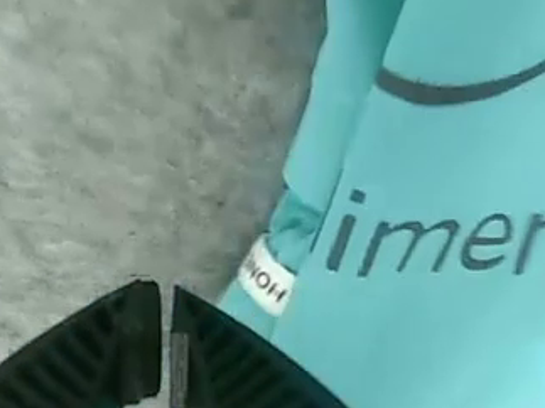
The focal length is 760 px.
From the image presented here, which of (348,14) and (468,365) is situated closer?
(348,14)

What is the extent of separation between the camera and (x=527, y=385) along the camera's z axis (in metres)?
0.181

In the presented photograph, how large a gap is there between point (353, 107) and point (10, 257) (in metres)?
0.089

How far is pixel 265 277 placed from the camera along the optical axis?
162 millimetres

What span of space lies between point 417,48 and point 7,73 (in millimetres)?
83

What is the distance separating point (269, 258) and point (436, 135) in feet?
0.139

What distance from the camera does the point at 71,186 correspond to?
169 millimetres

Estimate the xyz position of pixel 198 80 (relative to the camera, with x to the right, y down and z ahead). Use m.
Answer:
(-0.015, -0.026, 0.156)

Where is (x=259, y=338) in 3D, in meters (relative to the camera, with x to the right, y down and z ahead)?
(-0.002, 0.021, 0.119)

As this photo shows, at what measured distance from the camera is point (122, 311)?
122 millimetres

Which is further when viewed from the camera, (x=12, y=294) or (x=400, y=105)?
(x=12, y=294)

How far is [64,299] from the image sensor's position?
7.26 inches

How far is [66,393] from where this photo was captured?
10.2 centimetres

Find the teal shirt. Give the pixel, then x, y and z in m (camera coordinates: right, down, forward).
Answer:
[535, 115], at (0.050, -0.017, 0.149)

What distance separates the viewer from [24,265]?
0.588ft

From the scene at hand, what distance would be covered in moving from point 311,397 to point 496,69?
7.4 cm

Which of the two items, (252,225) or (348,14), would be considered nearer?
(348,14)

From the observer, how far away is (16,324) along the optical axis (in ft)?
0.617
